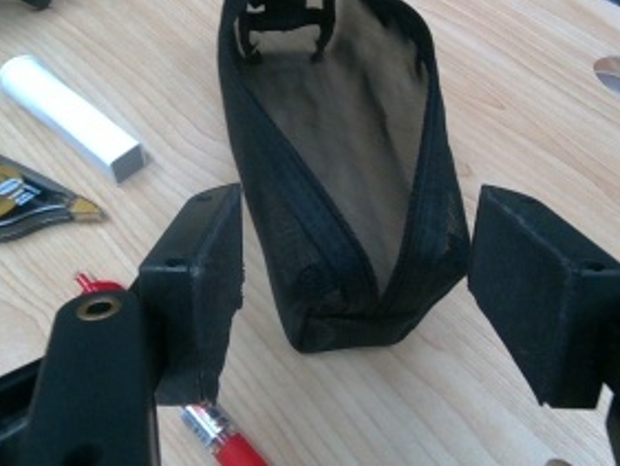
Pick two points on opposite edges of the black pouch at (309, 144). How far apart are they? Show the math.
Physical size ≈ 8.0 cm
Edge pixels: (236, 158), (444, 119)
Size in pixels = √((444 - 236)² + (158 - 119)²) = 212 px
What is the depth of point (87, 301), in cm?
6.9
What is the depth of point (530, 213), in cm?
8.7
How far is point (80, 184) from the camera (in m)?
0.239
